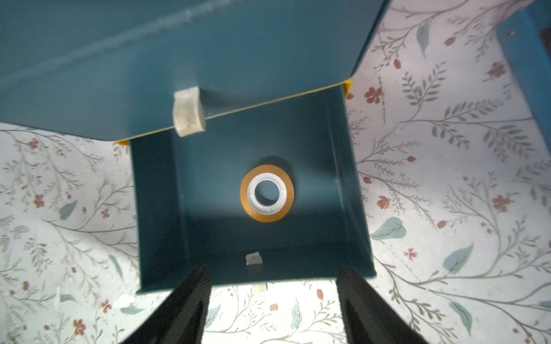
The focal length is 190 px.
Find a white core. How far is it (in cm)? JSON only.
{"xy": [252, 194], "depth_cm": 20.7}
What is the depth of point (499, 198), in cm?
17.3
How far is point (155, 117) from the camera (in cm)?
12.6
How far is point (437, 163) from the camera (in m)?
0.183
